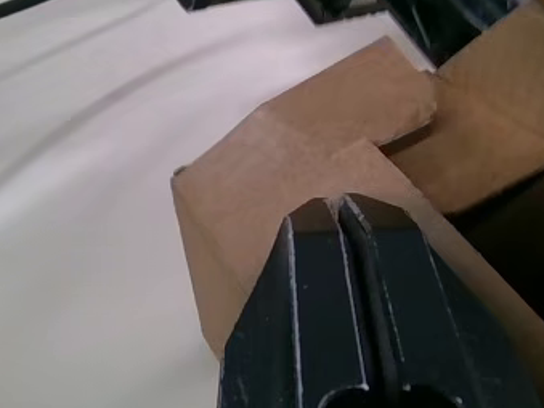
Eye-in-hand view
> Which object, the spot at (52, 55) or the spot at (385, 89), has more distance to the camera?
the spot at (52, 55)
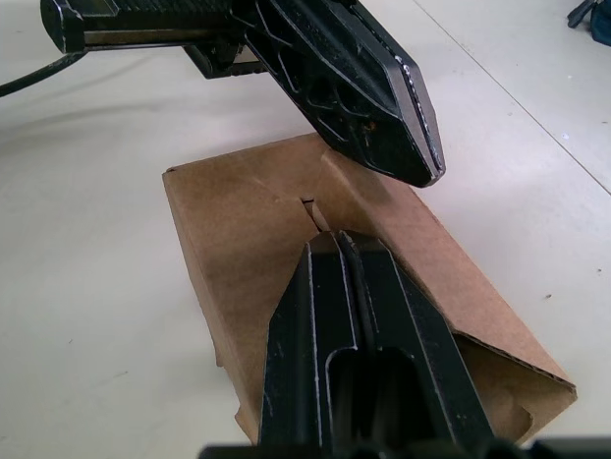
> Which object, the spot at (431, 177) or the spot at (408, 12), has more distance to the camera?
the spot at (408, 12)
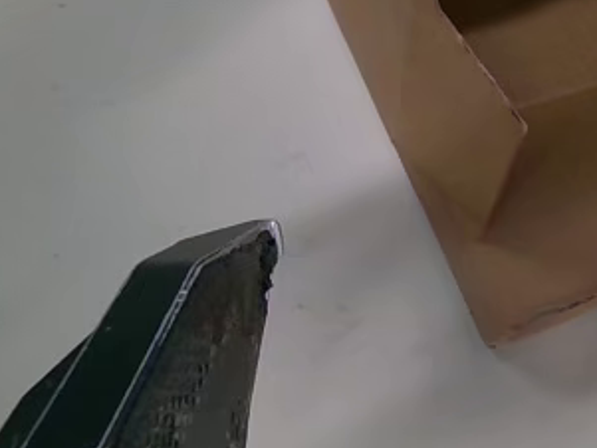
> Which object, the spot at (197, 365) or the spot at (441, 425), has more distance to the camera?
the spot at (441, 425)
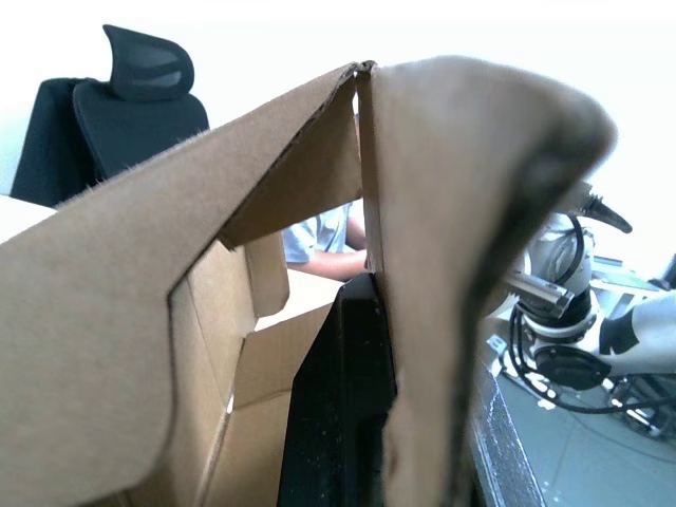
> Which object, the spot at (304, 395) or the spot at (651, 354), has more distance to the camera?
the spot at (651, 354)
